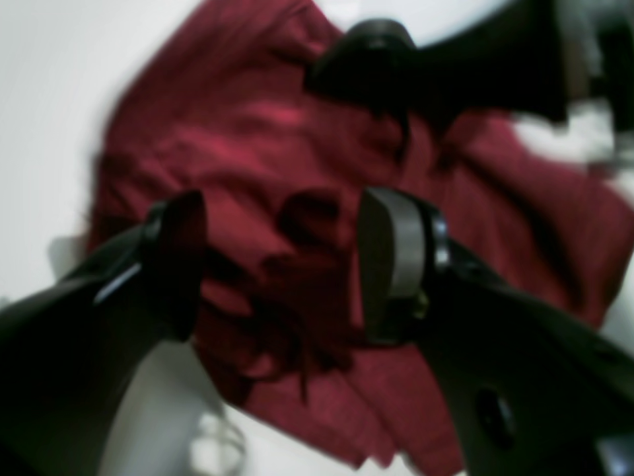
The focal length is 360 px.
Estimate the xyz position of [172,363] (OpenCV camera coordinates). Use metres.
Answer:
(-0.077, 0.067, 0.185)

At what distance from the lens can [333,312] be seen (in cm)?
18.2

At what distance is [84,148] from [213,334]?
0.385 feet

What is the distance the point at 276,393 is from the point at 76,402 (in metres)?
0.136

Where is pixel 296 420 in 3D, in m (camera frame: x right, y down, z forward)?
(-0.011, 0.096, 0.187)

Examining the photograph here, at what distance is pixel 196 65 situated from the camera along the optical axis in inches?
7.26

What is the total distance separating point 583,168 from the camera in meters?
0.219

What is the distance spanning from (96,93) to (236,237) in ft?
0.347

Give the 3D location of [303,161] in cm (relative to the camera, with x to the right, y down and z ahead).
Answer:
(-0.8, -4.1, 19.6)

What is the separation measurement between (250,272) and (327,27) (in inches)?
5.46

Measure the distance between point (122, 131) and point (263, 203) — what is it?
3.21 inches

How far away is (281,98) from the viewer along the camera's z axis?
0.648 feet

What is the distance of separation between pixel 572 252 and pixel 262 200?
0.180 m

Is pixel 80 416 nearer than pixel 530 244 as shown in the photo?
Yes

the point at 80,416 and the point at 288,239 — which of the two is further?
the point at 288,239

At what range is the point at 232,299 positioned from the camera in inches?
7.16

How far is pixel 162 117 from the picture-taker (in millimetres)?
183

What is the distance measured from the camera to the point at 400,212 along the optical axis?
87 mm

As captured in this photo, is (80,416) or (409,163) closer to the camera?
(80,416)

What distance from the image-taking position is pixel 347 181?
197 mm

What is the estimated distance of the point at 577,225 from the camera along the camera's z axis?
0.706 ft
